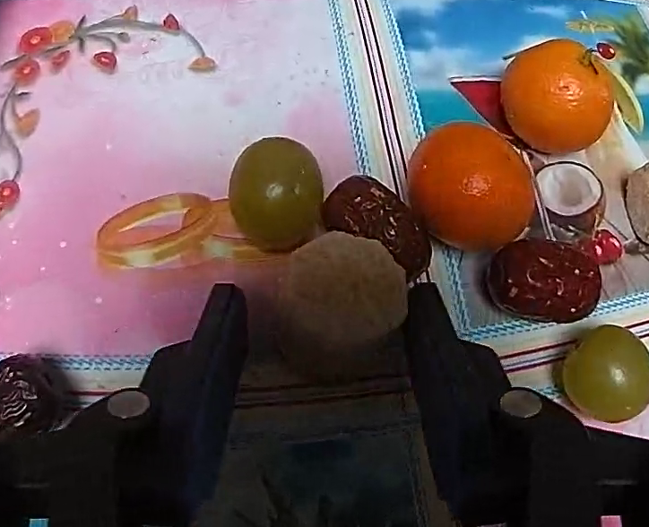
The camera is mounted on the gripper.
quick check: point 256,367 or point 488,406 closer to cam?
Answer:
Point 488,406
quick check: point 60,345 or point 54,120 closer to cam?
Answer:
Point 60,345
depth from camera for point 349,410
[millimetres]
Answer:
130 mm
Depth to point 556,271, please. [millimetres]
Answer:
130 mm
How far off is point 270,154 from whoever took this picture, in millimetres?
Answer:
128 mm
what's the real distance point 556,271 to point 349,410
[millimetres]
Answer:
61 mm
